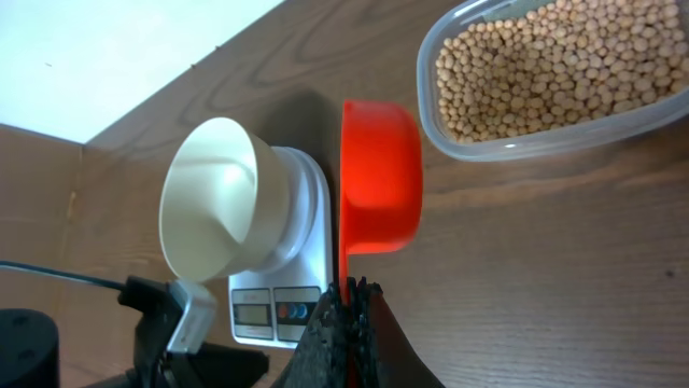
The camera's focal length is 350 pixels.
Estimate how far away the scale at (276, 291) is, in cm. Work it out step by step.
Physical size: about 20.7 cm
Edge pixels: (258, 344), (318, 166)
Apparent size = sqrt((318 - 258)^2 + (344 - 166)^2) = 188 px
Depth = focal length * physical size / apparent size = 350 * 20.7 / 188 = 38.5 cm
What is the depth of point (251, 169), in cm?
40.5
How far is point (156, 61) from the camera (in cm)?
61.7
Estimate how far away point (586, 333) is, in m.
0.23
